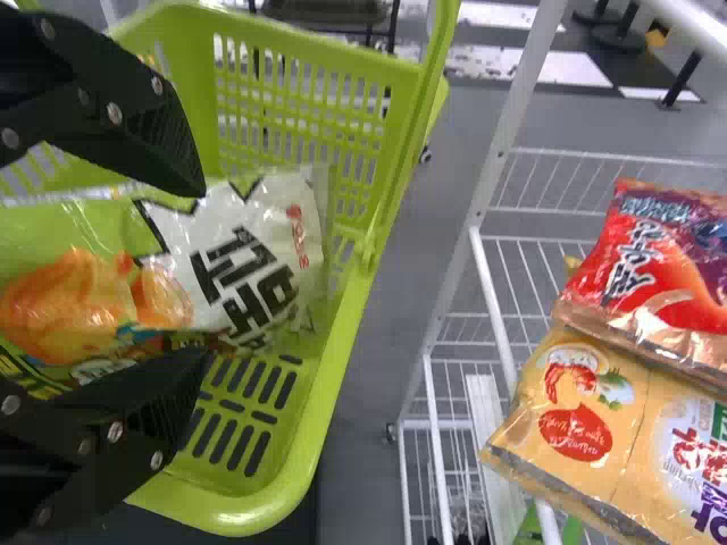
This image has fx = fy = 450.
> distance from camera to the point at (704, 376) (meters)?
The depth is 0.296m.
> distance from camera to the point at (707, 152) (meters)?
The depth is 1.885m.
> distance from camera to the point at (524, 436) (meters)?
The depth is 0.303m.
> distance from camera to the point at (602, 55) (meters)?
The depth is 2.493m.
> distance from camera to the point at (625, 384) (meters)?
The depth is 0.310m.
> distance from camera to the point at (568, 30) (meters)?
The depth is 2.704m.
